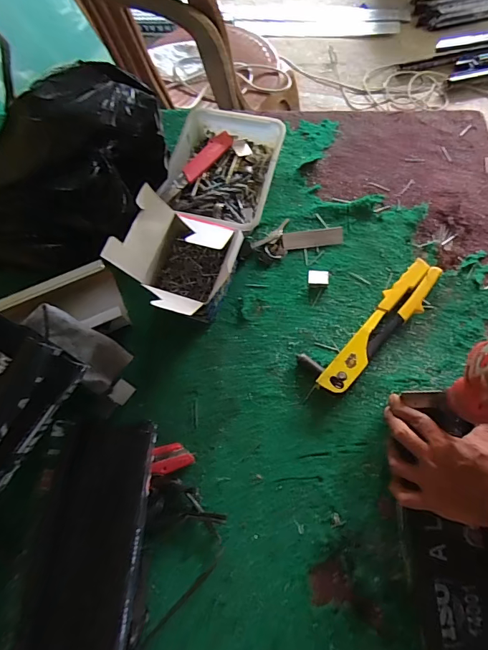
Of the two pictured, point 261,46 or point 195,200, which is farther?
point 261,46

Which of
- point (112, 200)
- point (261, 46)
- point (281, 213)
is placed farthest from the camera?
point (261, 46)

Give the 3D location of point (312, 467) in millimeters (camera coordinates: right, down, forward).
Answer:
(89, 182, 531)

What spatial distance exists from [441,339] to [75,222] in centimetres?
54.5

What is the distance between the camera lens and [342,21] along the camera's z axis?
5.832 ft

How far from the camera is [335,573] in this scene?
19.15 inches

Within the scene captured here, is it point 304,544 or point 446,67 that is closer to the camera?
point 304,544

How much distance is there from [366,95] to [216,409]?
158.6cm

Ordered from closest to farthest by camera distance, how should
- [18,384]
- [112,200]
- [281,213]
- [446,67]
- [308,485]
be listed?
[18,384] → [308,485] → [112,200] → [281,213] → [446,67]

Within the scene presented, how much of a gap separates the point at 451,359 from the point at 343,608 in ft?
1.098

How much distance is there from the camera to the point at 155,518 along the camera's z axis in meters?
0.516

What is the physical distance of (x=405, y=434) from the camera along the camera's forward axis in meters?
0.465

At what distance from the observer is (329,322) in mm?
596

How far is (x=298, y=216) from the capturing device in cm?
66.2

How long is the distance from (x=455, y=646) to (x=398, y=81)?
183.5 cm

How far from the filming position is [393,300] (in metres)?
0.577

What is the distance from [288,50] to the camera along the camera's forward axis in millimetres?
1717

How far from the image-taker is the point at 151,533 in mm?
514

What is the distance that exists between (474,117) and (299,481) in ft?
2.292

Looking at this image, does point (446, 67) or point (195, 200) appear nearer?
point (195, 200)

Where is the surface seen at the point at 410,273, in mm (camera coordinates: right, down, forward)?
(245, -77, 589)

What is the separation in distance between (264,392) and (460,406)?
0.822ft

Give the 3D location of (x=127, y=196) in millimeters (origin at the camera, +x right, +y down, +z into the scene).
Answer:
(-172, -192, 612)
